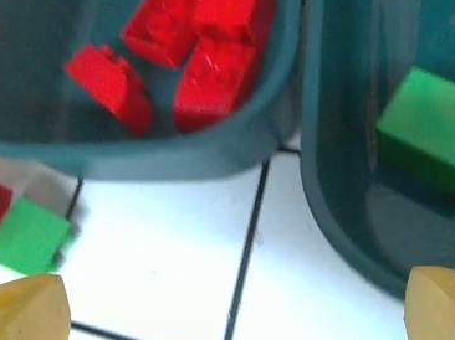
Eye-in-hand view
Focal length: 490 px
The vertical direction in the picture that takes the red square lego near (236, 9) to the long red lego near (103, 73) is down.
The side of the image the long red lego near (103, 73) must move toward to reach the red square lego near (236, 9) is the right.
